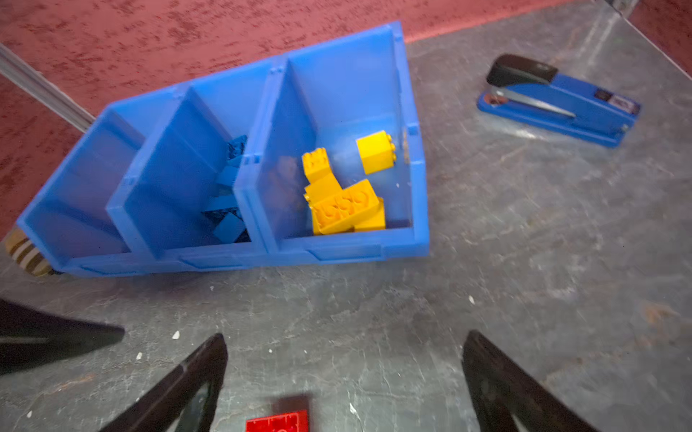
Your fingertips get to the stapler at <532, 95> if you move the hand 9in right, 3in up and 10in forward.
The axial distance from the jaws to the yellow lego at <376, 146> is 10in.
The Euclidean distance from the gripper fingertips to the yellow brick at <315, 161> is 9in.
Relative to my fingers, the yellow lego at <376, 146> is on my right.
